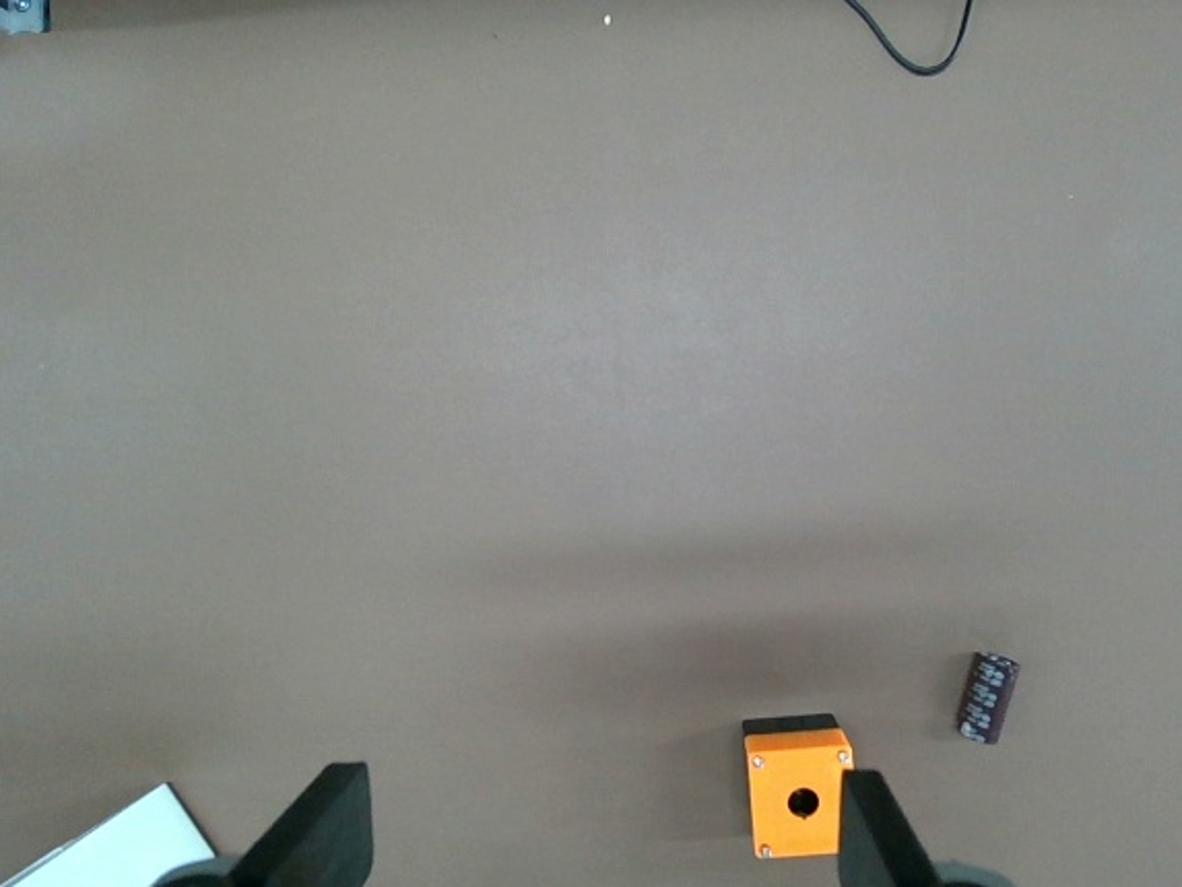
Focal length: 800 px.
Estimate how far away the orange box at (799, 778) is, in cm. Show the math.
Actual size ≈ 9.6 cm
Edges: (795, 716), (806, 854)
Apparent size = √((806 − 795)² + (854 − 716)²) = 138 px
Distance from the camera = focal length × actual size / apparent size = 800 × 9.6 / 138 = 55.7 cm
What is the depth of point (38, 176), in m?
0.580
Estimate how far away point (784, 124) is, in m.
0.565
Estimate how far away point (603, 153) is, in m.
0.570
